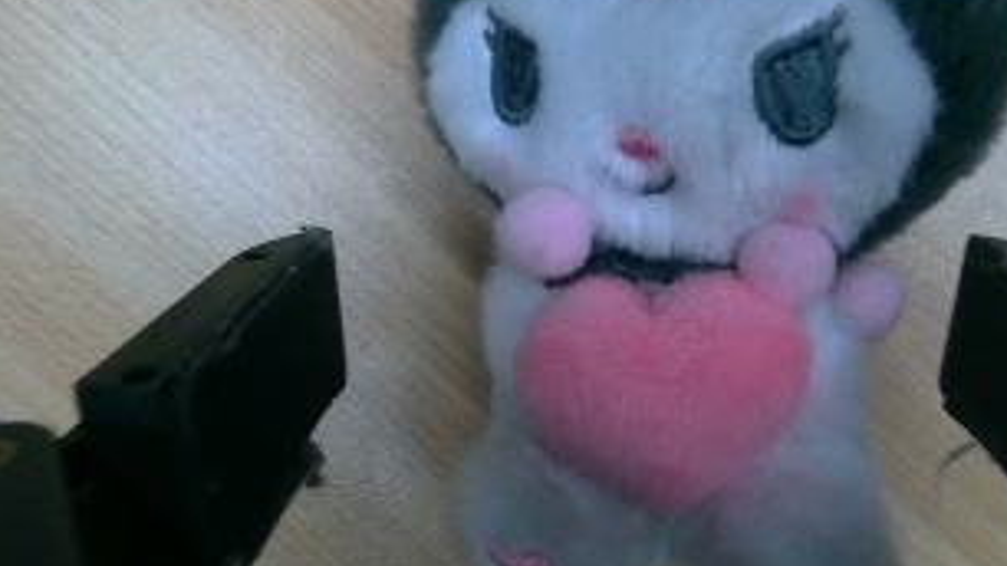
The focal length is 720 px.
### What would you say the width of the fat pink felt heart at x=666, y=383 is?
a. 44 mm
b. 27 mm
b. 27 mm

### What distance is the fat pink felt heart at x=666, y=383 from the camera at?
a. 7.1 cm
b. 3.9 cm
a. 7.1 cm

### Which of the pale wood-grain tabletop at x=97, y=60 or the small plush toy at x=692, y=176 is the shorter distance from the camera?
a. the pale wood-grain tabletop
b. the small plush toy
b. the small plush toy

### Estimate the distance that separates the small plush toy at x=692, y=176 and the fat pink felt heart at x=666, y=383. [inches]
0.8 in.

